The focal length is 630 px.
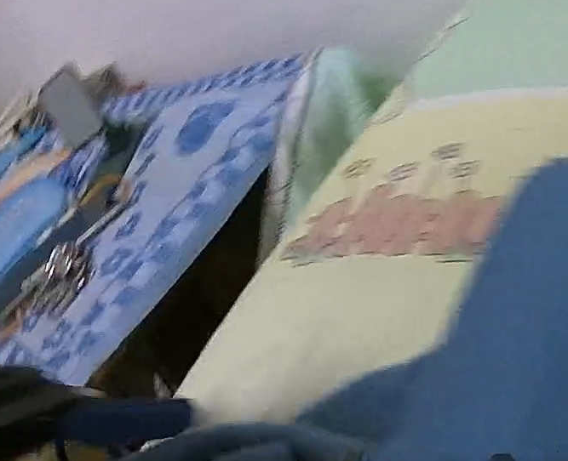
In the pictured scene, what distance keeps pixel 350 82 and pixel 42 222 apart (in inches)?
14.28

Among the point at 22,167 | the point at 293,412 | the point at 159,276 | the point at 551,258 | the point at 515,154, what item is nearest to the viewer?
the point at 551,258

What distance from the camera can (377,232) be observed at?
0.353 m

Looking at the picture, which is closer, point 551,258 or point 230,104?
point 551,258

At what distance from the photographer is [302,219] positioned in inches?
15.87

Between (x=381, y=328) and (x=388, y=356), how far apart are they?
0.064ft

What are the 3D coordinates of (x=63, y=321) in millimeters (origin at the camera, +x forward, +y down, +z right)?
(504, 69, -187)

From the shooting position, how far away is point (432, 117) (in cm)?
42.3

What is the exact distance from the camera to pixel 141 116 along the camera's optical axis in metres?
0.800

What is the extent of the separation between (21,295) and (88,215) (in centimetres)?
11.3

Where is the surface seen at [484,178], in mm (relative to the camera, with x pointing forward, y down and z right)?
(344, -31, 112)

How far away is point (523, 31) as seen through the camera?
46.4 cm

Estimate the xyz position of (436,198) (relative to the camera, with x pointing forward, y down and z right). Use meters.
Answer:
(0.351, -0.019, 0.086)

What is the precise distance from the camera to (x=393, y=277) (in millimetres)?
317

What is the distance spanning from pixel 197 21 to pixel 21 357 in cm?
49.3

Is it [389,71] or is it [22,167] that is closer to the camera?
[389,71]

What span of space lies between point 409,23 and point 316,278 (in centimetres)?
41.0

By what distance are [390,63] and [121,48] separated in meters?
0.433

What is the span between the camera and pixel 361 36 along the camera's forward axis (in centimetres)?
69.7

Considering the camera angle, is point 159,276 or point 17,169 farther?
point 17,169

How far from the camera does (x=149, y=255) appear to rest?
1.665 ft

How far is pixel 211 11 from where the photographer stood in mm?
780

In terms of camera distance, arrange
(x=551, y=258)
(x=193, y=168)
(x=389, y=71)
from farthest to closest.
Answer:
(x=389, y=71) → (x=193, y=168) → (x=551, y=258)
